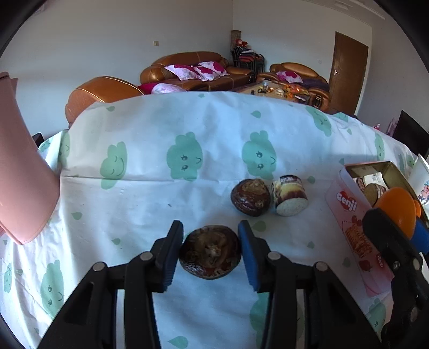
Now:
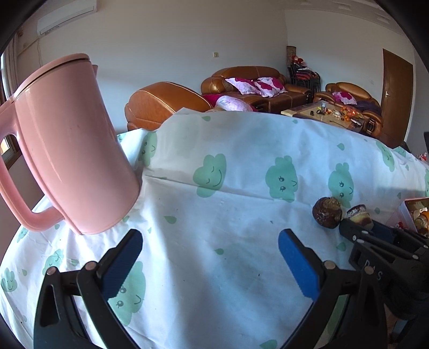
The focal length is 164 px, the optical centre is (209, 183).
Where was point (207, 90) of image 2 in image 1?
[146, 80]
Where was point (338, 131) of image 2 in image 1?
[253, 98]
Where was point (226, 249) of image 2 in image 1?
[122, 238]
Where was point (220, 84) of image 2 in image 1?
[159, 73]
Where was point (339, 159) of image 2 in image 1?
[254, 127]
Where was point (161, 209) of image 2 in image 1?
[70, 206]
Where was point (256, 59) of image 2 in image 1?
[198, 45]
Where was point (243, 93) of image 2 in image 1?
[181, 79]
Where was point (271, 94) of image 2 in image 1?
[211, 78]
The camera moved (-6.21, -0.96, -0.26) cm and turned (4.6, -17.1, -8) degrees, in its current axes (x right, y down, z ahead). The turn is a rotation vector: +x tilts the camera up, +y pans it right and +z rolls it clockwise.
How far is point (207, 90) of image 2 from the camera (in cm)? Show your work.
Same point in image 1: (146, 80)
Lens distortion: too large to triangulate
Depth ≈ 214.8 cm
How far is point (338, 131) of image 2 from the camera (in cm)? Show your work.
Same point in image 1: (253, 98)
Lens distortion: too large to triangulate
Depth ≈ 18.6 cm
